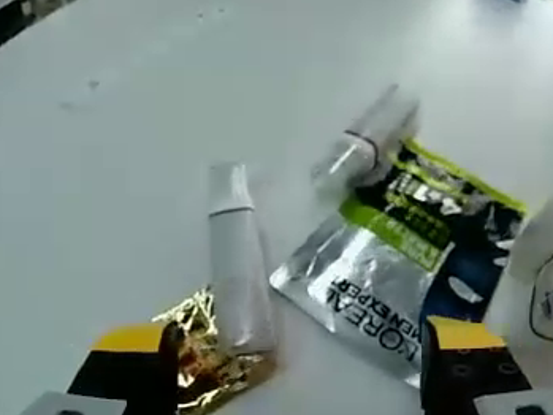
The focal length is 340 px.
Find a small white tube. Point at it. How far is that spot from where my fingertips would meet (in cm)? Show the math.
Where the fingertips would meet: pixel (282, 310), depth: about 12.4 cm
Small white tube: pixel (244, 314), depth: about 14.9 cm
Forward = object depth - fingertip depth = 14.9 - 12.4 = 2.5 cm
Right of the fingertips: about -1.8 cm
Down from the fingertips: about 1.2 cm
Straight-line distance = sqrt(forward^2 + right^2 + down^2) = sqrt(2.5^2 + (-1.8)^2 + 1.2^2) = 3.3 cm
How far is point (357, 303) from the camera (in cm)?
17.5
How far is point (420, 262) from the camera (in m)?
0.188
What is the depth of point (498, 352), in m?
0.074
